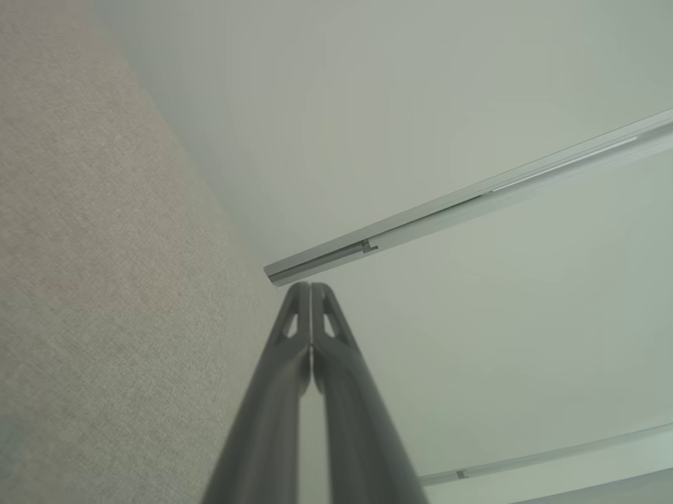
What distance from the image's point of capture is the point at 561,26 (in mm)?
582

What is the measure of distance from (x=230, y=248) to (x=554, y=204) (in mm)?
679

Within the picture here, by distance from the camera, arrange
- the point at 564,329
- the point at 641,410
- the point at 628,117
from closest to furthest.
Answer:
the point at 628,117 < the point at 564,329 < the point at 641,410

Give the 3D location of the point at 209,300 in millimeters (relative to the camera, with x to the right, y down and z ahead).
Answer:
(-109, 42, 290)

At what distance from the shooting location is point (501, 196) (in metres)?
0.724

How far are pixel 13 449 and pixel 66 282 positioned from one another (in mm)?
82

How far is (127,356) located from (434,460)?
1254 mm

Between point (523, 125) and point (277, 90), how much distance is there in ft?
1.474

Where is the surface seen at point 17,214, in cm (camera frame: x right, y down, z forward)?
(-16.1, -1.9, 16.1)

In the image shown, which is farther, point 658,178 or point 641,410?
point 641,410

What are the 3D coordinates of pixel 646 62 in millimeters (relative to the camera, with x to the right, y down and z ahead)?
(536, -329, 610)

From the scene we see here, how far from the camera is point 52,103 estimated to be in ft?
0.698

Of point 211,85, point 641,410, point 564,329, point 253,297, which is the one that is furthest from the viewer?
point 641,410

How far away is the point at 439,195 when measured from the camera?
71.3cm

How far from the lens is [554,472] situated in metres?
1.168

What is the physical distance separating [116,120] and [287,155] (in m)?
0.394

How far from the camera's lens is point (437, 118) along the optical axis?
2.103ft

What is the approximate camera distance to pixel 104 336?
0.181 m

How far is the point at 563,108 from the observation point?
645mm

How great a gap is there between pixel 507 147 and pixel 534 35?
0.183 metres

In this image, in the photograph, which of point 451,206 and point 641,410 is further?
point 641,410

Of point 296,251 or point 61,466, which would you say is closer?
point 61,466

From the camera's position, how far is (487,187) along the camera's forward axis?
0.712m
